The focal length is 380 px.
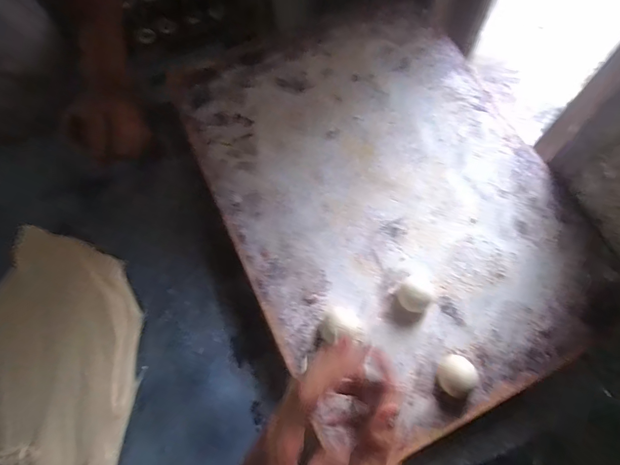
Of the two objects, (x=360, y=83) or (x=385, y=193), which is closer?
(x=385, y=193)

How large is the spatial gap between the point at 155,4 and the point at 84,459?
158.5 centimetres

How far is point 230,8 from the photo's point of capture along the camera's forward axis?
5.547ft

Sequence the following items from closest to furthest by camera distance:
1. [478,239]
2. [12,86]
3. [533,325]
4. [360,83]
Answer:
[533,325]
[478,239]
[360,83]
[12,86]

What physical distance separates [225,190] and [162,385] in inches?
10.24

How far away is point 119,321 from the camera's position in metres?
0.51

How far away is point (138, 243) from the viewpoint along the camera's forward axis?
571 mm

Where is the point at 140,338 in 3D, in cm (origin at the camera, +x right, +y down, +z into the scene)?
(-21.6, 13.8, 51.2)

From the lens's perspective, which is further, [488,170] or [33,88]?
[33,88]

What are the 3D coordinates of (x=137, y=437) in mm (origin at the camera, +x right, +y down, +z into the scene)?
(-202, 244, 468)

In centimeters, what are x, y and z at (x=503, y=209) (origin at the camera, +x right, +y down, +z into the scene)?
(26.3, -3.2, 49.7)

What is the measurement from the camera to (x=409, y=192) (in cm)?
51.3

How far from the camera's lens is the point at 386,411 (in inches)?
10.87

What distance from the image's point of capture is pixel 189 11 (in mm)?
1594

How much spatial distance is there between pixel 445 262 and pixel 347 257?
4.97 inches

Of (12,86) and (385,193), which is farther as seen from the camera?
(12,86)

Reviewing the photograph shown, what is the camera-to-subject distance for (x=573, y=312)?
45.8 centimetres

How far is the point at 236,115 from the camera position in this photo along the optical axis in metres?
0.58

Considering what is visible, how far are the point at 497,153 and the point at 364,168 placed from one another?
0.19 metres

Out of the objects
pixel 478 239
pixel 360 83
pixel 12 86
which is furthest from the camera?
pixel 12 86

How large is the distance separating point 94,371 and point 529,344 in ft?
1.72

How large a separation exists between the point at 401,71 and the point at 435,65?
0.06 m

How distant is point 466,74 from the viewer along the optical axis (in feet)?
1.90
